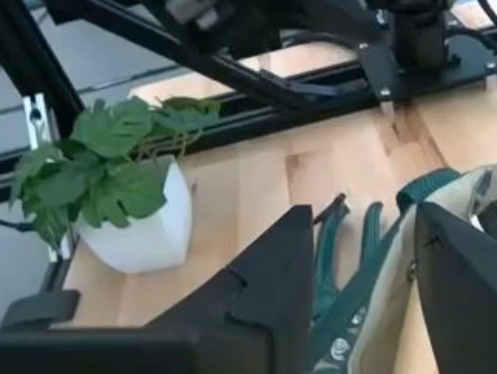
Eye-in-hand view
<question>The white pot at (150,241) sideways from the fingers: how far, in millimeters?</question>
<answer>135 millimeters to the left, more or less.</answer>
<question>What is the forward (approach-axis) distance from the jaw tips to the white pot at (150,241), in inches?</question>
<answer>Around 8.8 inches forward.</answer>
